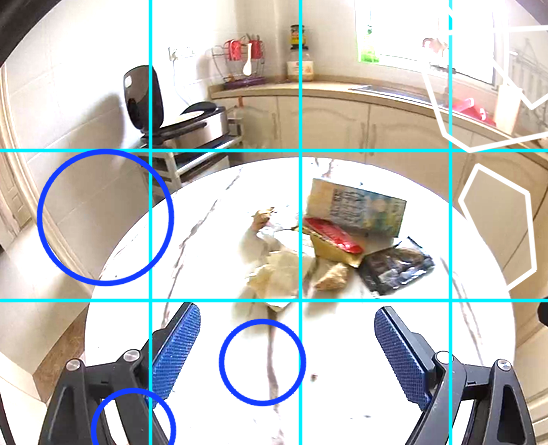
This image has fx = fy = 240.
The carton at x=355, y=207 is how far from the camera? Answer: It's 309 millimeters away.
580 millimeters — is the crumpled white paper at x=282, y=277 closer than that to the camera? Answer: Yes.
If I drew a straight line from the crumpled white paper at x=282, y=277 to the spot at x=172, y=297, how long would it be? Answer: Roughly 134 millimeters in a straight line.
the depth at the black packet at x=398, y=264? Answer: Roughly 266 millimeters from the viewpoint.
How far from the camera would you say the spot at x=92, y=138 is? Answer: Roughly 762 millimeters from the viewpoint.
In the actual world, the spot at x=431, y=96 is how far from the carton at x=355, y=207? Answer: Around 1328 millimeters.
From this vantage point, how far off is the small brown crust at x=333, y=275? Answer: Close to 250 millimeters.
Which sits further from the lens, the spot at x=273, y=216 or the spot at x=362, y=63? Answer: The spot at x=362, y=63.
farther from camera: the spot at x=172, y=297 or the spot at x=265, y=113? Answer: The spot at x=265, y=113 lies farther out.
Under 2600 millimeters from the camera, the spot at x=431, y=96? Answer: Yes.
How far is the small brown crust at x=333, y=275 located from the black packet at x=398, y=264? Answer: Just about 90 millimeters.
